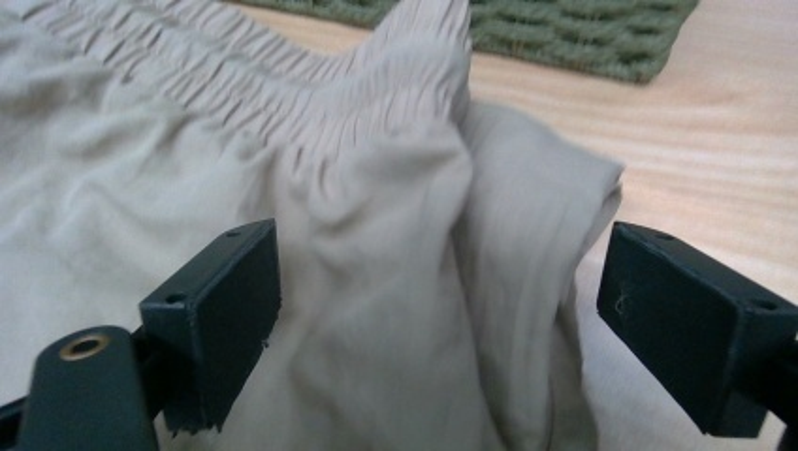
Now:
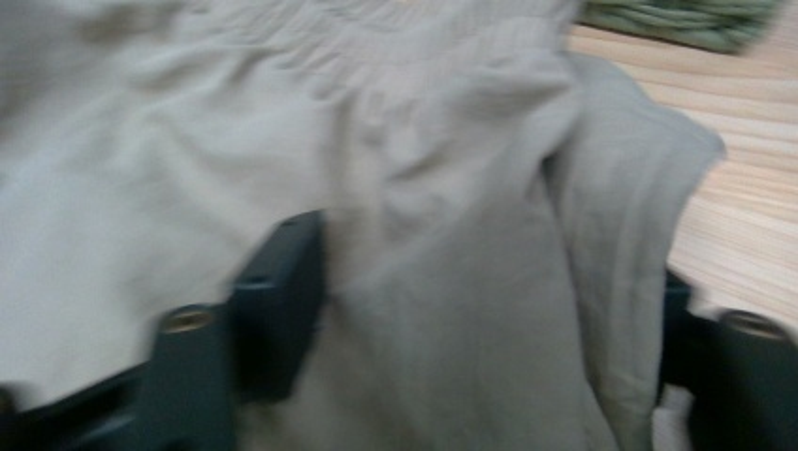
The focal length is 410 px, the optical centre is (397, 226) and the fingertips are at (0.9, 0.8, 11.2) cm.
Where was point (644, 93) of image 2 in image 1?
[554, 136]
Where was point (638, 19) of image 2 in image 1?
[555, 53]
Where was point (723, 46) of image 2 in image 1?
[632, 77]
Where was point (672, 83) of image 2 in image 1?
[589, 110]
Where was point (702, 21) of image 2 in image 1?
[611, 56]
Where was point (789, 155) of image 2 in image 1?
[688, 177]
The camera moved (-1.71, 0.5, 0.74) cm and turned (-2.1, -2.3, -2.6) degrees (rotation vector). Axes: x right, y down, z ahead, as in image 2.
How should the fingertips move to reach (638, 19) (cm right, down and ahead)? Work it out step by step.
Same point in image 1: (555, 53)
Lens distortion: small
With the camera's turn undone = (555, 53) rotated by (2.1, 2.3, 2.6) degrees = (585, 40)
Disparity in x = 585 - 638 = -53 px
Pixels from centre = 585 - 397 = 188 px
Depth = (focal length * move right - pixels from centre * move ahead) / disparity = (410 * (-1.71) - 188 * 0.74) / (-53) = (-701.1 - 139.12) / (-53) = -840.22 / (-53) = 15.9 cm
Right of the camera ~ 9.5 cm
Down from the camera ~ -8.2 cm
From the fingertips = (right, down, depth) - fingertips = (9.5, -8.2, 15.9) - (0.9, 0.8, 11.2) = (8.6, -9.0, 4.7) cm
If I closed now, would that point be between the fingertips? no
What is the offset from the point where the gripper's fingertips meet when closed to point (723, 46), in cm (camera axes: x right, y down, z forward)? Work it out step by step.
Same point in image 1: (632, 77)
Lens distortion: small
With the camera's turn undone = (632, 77) rotated by (2.1, 2.3, 2.6) degrees = (665, 67)
Disparity in x = 665 - 723 = -58 px
Pixels from centre = 665 - 397 = 268 px
Depth = (focal length * move right - pixels from centre * move ahead) / disparity = (410 * (-1.71) - 268 * 0.74) / (-58) = (-701.1 - 198.32) / (-58) = -899.42 / (-58) = 15.5 cm
Right of the camera ~ 12.5 cm
Down from the camera ~ -6.9 cm
From the fingertips = (right, down, depth) - fingertips = (12.5, -6.9, 15.5) - (0.9, 0.8, 11.2) = (11.6, -7.7, 4.3) cm
If I closed now, would that point be between the fingertips? no
